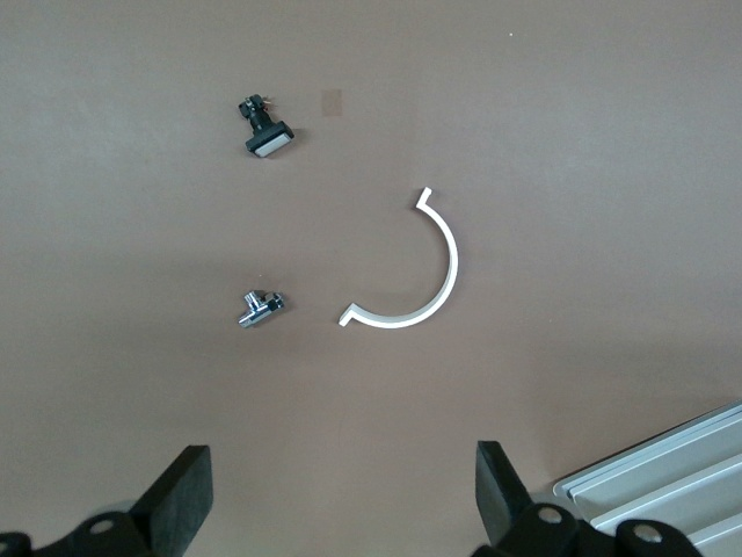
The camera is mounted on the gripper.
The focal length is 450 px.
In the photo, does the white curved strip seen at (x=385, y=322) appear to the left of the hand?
no
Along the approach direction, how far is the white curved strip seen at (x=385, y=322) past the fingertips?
The white curved strip seen at (x=385, y=322): 38.2 cm.
